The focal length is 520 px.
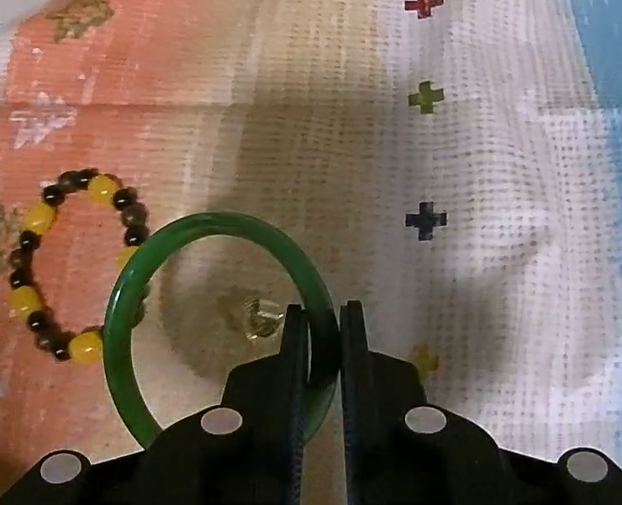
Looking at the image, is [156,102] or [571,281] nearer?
[571,281]

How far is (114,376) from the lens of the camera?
0.136m

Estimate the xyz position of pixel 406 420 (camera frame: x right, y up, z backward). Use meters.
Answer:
(0.015, -0.028, -0.081)

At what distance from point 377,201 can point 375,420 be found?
0.426 feet

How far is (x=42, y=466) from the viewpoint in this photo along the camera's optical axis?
0.226 ft

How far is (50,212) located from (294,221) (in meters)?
0.113

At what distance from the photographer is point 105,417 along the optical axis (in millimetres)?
183

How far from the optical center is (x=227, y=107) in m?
0.227

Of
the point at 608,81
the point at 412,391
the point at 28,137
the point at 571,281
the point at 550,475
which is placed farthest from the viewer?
the point at 28,137

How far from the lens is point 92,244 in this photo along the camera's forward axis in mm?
209

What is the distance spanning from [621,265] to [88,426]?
0.717 ft

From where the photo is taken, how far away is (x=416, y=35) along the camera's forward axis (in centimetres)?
22.9

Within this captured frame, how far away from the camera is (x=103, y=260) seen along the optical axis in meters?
0.206

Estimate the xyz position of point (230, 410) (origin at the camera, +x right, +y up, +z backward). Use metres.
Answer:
(-0.014, -0.027, -0.084)

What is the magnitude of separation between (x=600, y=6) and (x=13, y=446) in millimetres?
353

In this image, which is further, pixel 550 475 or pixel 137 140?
pixel 137 140

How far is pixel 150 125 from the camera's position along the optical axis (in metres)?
0.228
